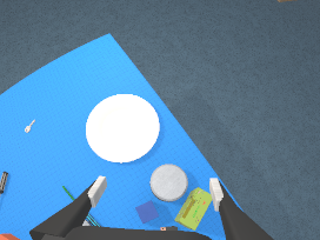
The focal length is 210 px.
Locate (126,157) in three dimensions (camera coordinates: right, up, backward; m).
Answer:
(-0.080, -0.087, -0.489)

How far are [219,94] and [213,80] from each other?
0.382ft

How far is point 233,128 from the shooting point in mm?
1233

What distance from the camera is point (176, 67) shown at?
1.414m

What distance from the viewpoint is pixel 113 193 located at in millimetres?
462

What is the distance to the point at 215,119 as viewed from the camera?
4.116 feet

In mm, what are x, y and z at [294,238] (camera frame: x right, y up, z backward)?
(814, -698, -937)

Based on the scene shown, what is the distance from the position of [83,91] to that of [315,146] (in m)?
1.506

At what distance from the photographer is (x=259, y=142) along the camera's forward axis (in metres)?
1.202

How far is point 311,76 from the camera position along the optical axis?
1.515 meters

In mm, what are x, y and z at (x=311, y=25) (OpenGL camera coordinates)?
(1798, 1238, -1935)

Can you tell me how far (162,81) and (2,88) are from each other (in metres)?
1.224

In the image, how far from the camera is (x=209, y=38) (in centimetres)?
157.8

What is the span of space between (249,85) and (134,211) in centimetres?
126.5

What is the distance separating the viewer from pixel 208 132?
1.214m

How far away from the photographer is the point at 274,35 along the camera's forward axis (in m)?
1.701
